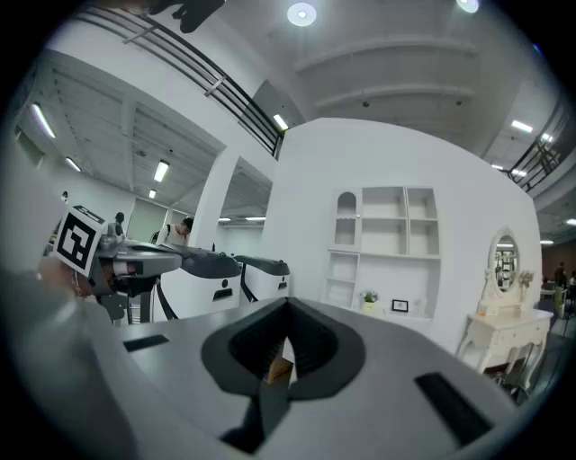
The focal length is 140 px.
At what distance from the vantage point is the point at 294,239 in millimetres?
1752

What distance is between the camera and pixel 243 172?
6.996ft

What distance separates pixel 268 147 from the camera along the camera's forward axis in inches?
93.75

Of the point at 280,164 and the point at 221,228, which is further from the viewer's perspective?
the point at 221,228

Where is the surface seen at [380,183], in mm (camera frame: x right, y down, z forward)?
(1044, -545, 1359)

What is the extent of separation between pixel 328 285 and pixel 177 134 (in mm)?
2916

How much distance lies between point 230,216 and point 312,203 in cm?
435.6

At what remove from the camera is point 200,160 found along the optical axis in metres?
2.069

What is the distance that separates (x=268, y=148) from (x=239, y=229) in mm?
3709

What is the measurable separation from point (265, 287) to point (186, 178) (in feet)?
10.707

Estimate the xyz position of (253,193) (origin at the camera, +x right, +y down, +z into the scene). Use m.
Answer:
(-0.906, -0.917, 3.224)

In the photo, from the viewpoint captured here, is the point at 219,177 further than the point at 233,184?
No

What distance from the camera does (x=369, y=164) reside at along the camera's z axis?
1475 millimetres

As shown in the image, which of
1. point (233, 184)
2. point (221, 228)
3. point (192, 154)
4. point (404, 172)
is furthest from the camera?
point (221, 228)

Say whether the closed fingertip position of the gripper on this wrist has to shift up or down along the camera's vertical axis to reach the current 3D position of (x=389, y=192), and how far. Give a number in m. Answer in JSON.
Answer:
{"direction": "up", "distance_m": 0.437}

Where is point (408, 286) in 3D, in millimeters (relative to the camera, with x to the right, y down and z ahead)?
(1120, 528, 993)

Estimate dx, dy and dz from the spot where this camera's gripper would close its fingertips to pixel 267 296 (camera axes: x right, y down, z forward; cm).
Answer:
(-18.8, 52.1, 100.7)

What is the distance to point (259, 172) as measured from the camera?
2013mm

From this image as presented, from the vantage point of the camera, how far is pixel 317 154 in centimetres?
193.2

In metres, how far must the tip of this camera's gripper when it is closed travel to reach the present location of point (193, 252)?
0.827

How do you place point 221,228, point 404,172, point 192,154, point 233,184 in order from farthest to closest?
point 221,228, point 233,184, point 192,154, point 404,172

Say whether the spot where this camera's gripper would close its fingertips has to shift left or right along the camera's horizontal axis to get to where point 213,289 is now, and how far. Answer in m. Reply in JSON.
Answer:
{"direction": "left", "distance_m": 0.424}

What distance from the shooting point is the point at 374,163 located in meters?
1.443

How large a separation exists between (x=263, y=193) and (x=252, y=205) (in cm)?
97.5

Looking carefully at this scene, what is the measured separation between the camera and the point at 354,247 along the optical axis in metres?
1.122

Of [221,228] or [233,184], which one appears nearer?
[233,184]

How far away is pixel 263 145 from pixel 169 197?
164.72 inches
